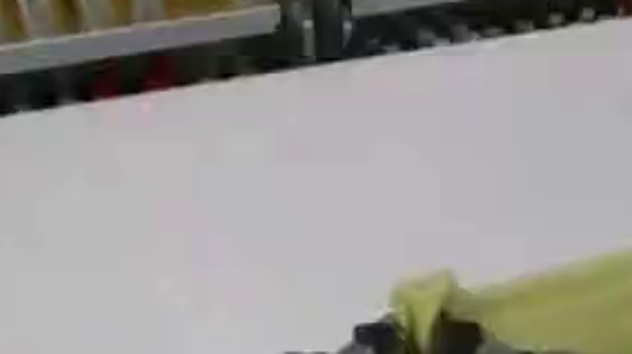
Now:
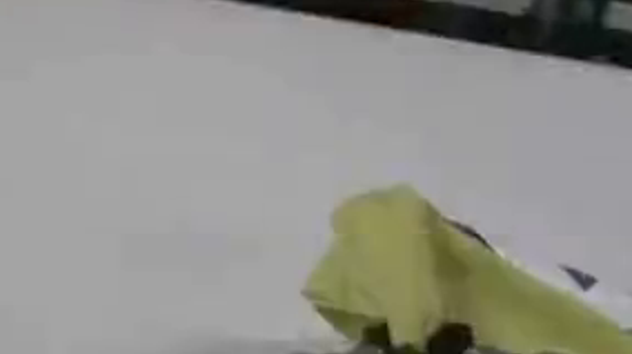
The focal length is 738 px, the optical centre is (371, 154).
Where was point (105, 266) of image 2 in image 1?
out of view
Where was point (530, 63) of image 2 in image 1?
[256, 88]
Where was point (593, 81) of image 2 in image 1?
[323, 85]
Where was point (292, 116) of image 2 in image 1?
out of view
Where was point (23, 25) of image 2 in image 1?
out of view
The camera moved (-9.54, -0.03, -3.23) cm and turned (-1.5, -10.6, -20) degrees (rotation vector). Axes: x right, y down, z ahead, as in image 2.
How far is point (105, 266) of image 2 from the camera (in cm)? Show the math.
Same point in image 1: out of view, so can't triangulate
Depth ≈ 31.2 cm
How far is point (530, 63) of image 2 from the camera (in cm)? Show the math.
Same point in image 1: (256, 88)
Lens distortion: small
Corrected for the turn = (256, 88) rotated by (1.5, 10.6, 20) degrees = (423, 58)
Shift in x = 423 − 530 = -107 px
Pixels from centre = 423 − 371 = 52 px
Depth = (focal length × move right − pixels from centre × move ahead) ÷ shift = (738 × (-9.54) − 52 × (-3.23)) ÷ (-107) = (-7040.52 − (-167.96)) ÷ (-107) = -6872.56 ÷ (-107) = 64.2 cm
